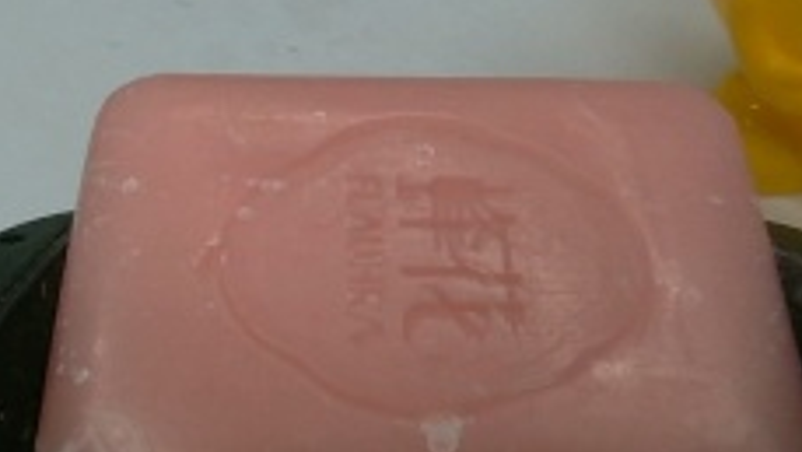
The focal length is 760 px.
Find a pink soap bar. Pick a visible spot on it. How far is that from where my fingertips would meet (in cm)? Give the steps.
Where the fingertips would meet: at (398, 271), depth ≈ 11.2 cm
Pink soap bar: at (425, 338), depth ≈ 7.2 cm
Ahead = object depth − fingertip depth = 7.2 − 11.2 = -4.0 cm
Right of the fingertips ≈ -0.1 cm
Down from the fingertips ≈ 0.4 cm
Distance = √(ahead² + right² + down²) = √((-4.0)² + (-0.1)² + 0.4²) = 4.0 cm
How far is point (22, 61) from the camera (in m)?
0.20
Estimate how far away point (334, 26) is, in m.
0.20
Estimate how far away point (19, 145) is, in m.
0.18
